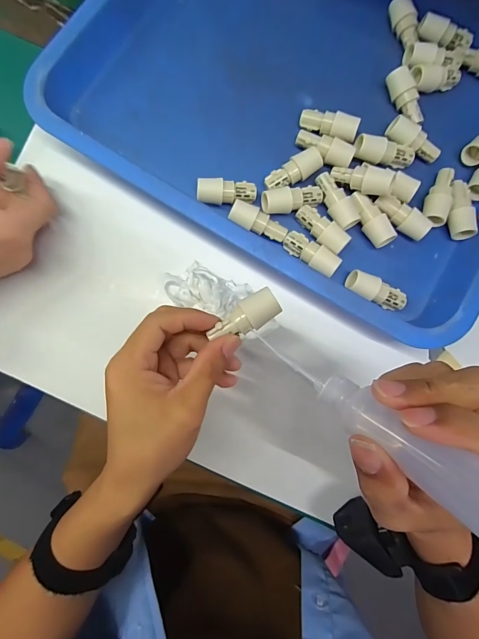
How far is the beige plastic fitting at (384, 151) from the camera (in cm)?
31.8
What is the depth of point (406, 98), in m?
0.322
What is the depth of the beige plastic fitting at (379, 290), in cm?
30.7
